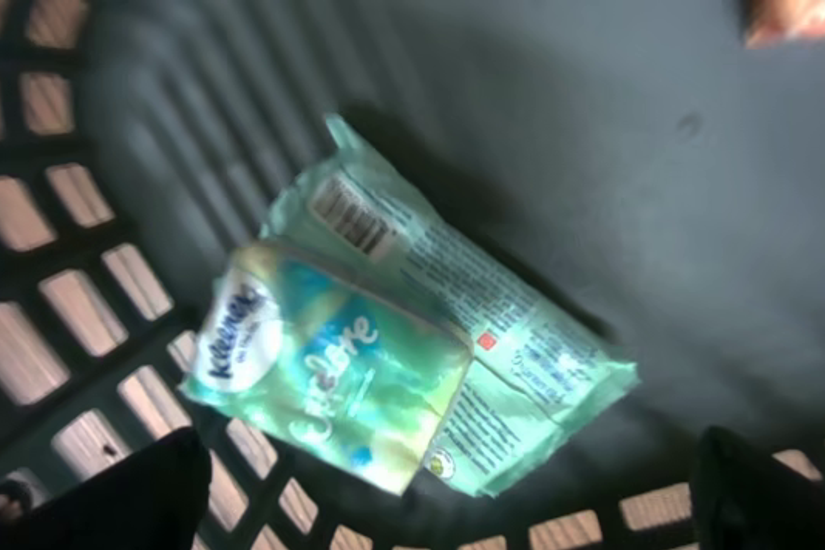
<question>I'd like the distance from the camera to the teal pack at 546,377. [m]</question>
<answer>Around 0.165 m</answer>
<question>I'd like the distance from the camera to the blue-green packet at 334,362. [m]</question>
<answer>Around 0.136 m</answer>
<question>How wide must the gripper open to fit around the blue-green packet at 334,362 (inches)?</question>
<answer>Around 2.8 in</answer>
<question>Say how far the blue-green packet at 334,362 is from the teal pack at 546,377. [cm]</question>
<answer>Around 7.1 cm</answer>
